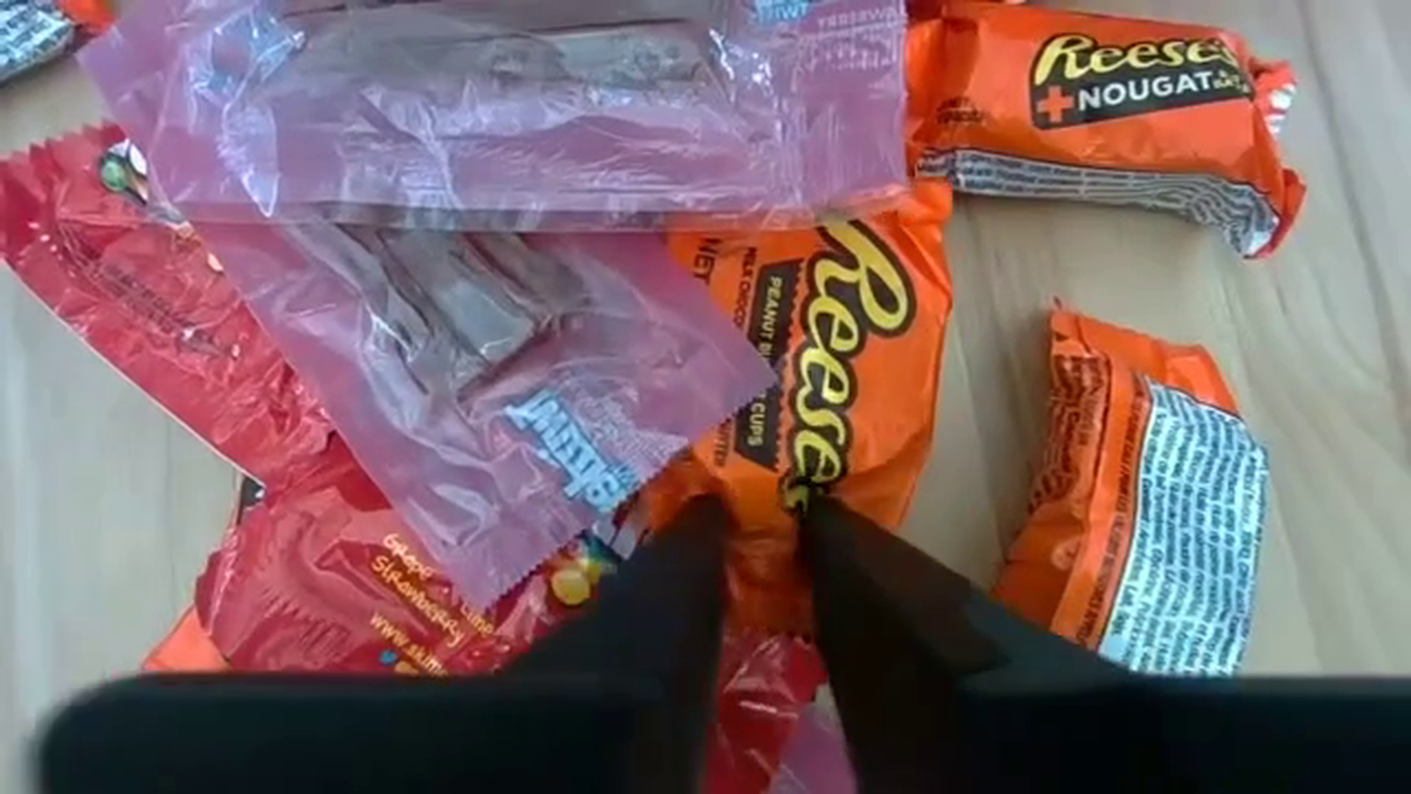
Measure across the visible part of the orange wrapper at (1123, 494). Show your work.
Actual size ≈ 3.3 cm
Opposite edges: (1040, 477), (1262, 523)
Size in pixels = √((1262 − 1040)² + (523 − 477)²) = 227 px
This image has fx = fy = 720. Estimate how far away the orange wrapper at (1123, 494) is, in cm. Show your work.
Depth = focal length × actual size ÷ size in pixels = 720 × 3.3 ÷ 227 = 10.5 cm
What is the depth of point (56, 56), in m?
0.134
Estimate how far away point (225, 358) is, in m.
0.105
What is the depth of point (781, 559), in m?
0.101
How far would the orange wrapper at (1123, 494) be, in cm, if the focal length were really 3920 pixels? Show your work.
Depth = focal length × actual size ÷ size in pixels = 3920 × 3.3 ÷ 227 = 57.0 cm
